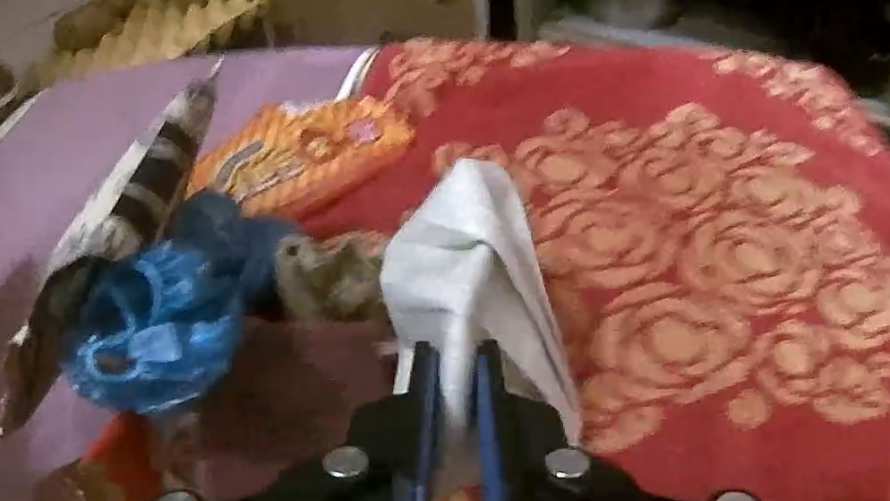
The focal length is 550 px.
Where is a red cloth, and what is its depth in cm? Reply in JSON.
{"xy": [771, 321], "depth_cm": 18.3}
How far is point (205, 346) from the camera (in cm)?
10.2
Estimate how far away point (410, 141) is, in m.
0.282
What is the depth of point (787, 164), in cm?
25.1
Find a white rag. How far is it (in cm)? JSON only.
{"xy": [462, 280], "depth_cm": 12.1}
